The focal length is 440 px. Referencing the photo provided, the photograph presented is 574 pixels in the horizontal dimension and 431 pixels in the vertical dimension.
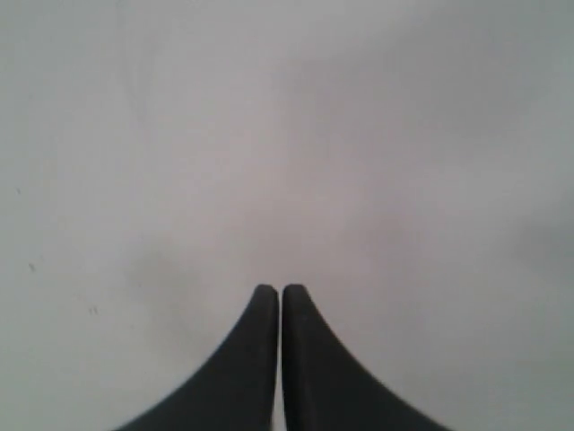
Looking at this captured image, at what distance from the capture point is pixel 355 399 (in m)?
0.067

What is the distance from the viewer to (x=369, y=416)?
0.203 feet

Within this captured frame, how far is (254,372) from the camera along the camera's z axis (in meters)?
0.075

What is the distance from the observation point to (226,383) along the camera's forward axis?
0.071 meters

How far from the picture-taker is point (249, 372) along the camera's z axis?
0.075m

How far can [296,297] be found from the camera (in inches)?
4.25

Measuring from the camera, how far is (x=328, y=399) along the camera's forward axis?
6.7 centimetres
